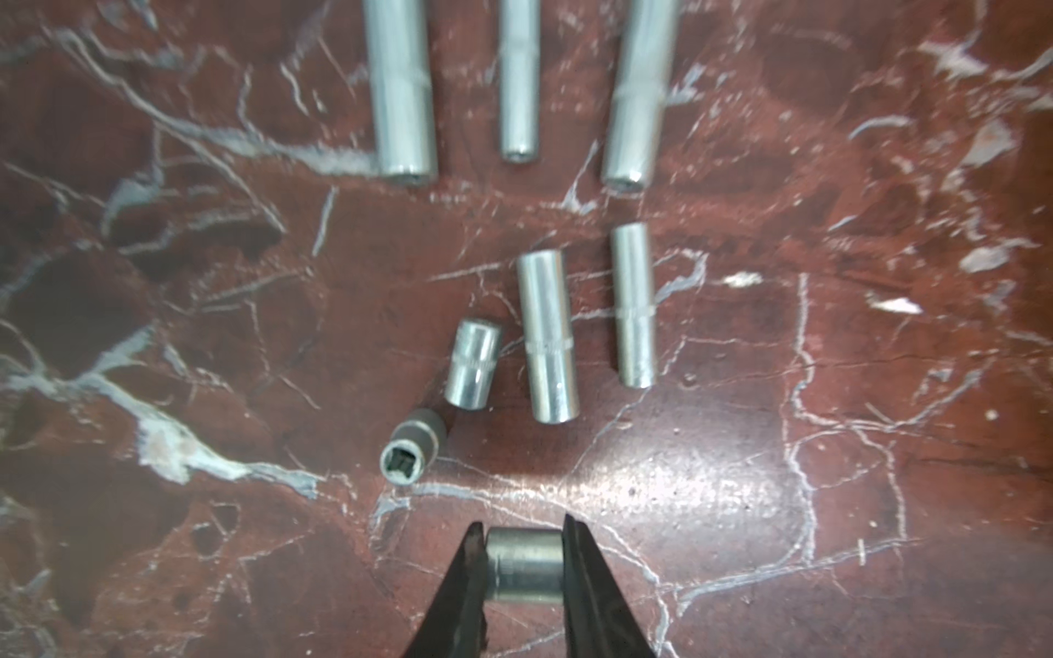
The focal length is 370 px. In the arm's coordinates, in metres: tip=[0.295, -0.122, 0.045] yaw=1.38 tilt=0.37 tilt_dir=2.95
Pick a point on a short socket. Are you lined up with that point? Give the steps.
Short socket: pixel (524, 566)
Where the gripper would land: (525, 536)
Error right in the picture ≈ 0.000 m
Error up in the picture ≈ -0.002 m
Picture right, in the arm's axes = (cos(yaw), sin(yaw)) = (cos(1.38), sin(1.38)) = (0.190, 0.982)
Picture up, in the arm's axes = (-sin(yaw), cos(yaw)) = (-0.982, 0.190)
Move = error right × picture right + error up × picture up = 0.000 × (0.190, 0.982) + (-0.002) × (-0.982, 0.190) = (0.002, 0.000) m
Goal = tip + move = (0.295, -0.122) + (0.002, 0.000) = (0.297, -0.122) m
Distance to move = √(0.002² + 0.000²) = 0.002 m
Lined up (within 0.02 m)? 0.002 < 0.02, so yes
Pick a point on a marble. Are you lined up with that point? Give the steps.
Marble: pixel (798, 455)
Where the gripper would land: (525, 536)
Error right in the picture ≈ 0.091 m
Error up in the picture ≈ 0.007 m
Picture right, in the arm's axes = (cos(yaw), sin(yaw)) = (cos(1.38), sin(1.38)) = (0.190, 0.982)
Picture up, in the arm's axes = (-sin(yaw), cos(yaw)) = (-0.982, 0.190)
Move = error right × picture right + error up × picture up = 0.091 × (0.190, 0.982) + 0.007 × (-0.982, 0.190) = (0.010, 0.091) m
Goal = tip + move = (0.295, -0.122) + (0.010, 0.091) = (0.305, -0.031) m
Distance to move = √(0.010² + 0.091²) = 0.092 m
Lined up (within 0.02 m)? 0.092 ≥ 0.02, so no
